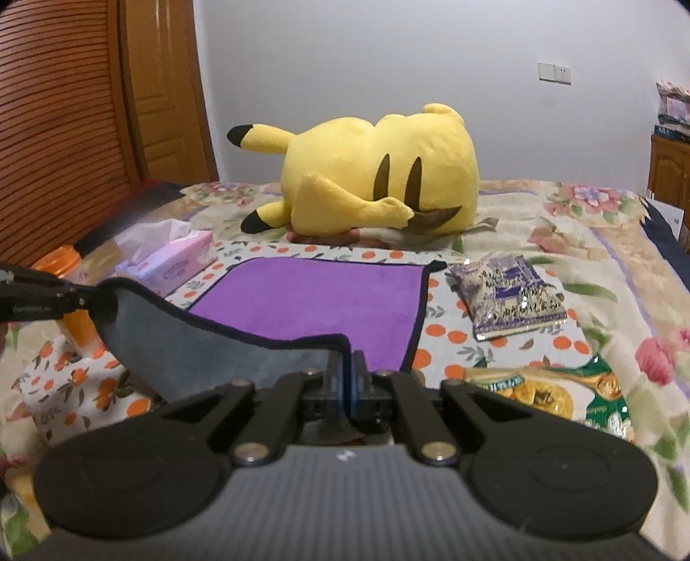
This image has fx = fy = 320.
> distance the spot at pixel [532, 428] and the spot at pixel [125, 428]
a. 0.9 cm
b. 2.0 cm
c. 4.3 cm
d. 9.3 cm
d.
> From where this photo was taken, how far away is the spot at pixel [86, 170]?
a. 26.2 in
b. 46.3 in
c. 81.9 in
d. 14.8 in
a.
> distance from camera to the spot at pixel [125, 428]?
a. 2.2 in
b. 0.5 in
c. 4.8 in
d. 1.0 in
a.
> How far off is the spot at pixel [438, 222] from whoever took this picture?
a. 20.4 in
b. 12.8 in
a.
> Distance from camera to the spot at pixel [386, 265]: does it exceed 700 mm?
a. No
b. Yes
a.
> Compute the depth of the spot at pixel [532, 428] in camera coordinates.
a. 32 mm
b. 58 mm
b.
